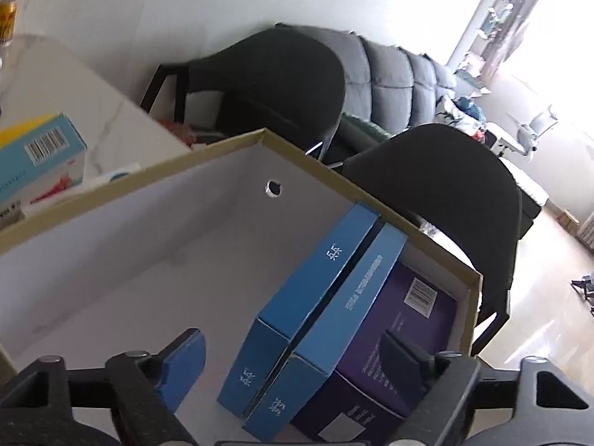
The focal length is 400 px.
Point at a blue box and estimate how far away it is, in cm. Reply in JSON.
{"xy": [316, 355], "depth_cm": 20.2}
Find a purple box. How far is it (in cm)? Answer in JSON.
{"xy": [357, 405], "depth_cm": 23.1}
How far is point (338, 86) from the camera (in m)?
1.002
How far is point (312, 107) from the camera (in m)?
1.051
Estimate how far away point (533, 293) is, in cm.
224.5
